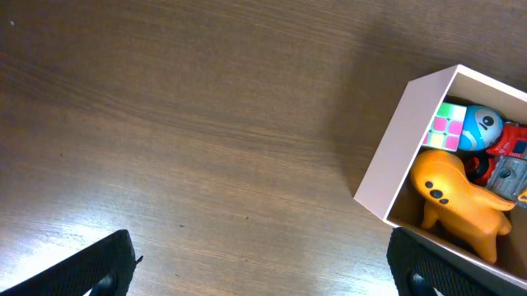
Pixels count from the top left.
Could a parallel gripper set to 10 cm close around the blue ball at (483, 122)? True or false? True
